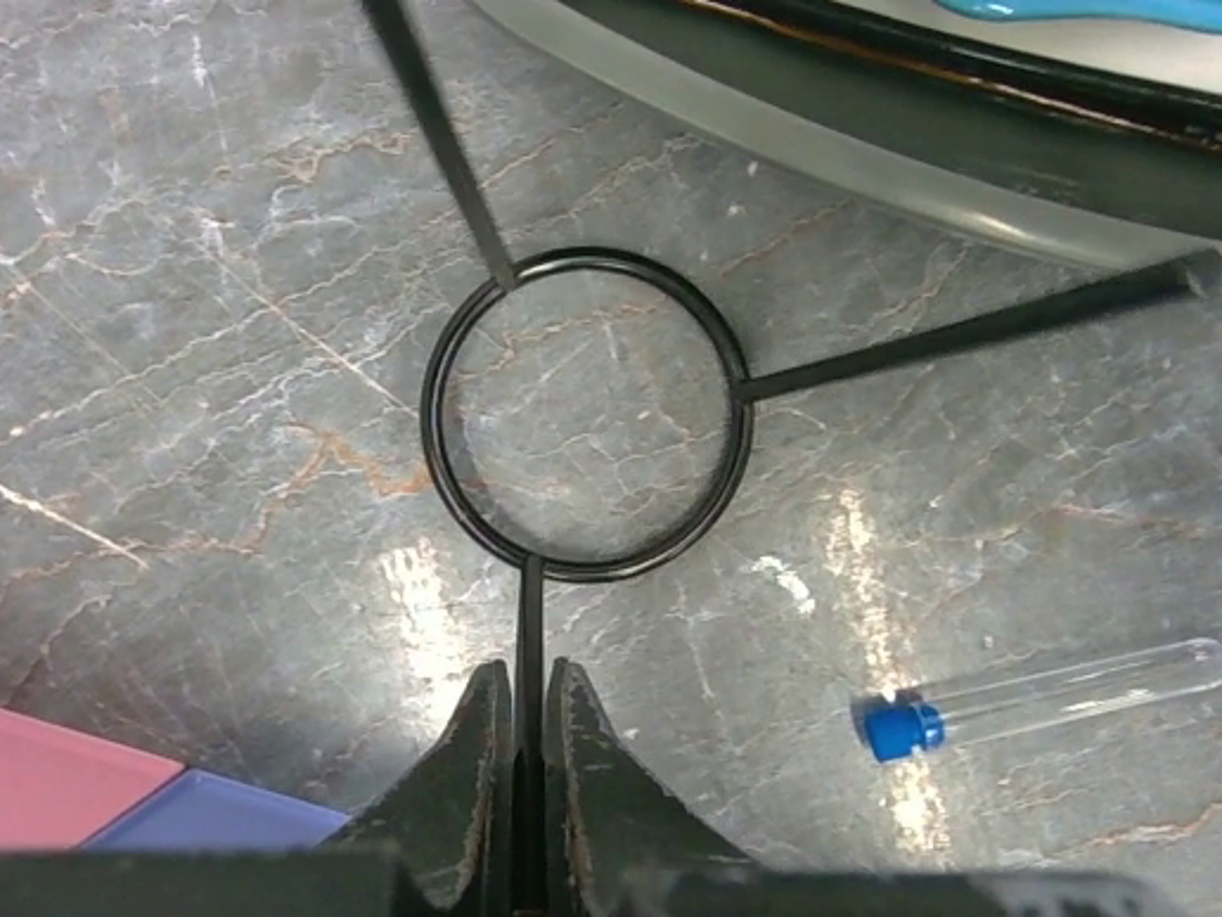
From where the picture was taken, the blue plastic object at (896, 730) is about 23.0 cm away.
